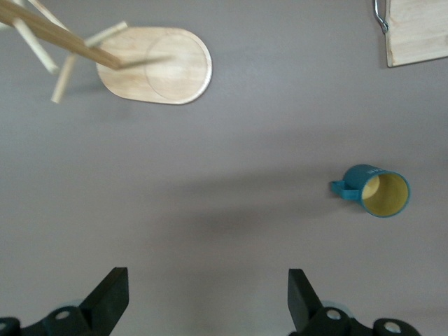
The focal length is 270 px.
Horizontally, the rack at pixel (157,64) is offset from the gripper to the left.
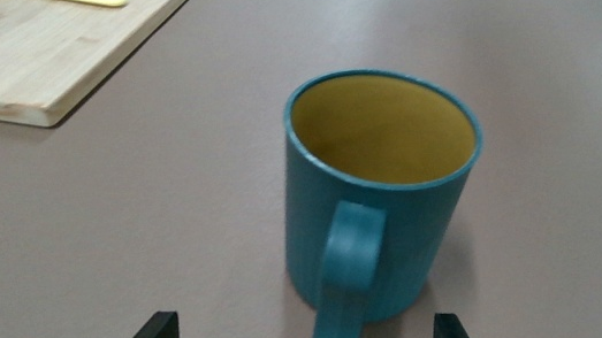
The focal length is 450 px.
Horizontally, the cup is offset from the gripper to the right.
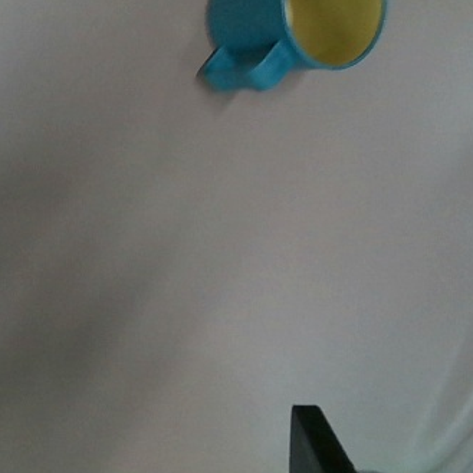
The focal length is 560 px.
Horizontally, the cup at pixel (302,6) is offset from the gripper to the right.
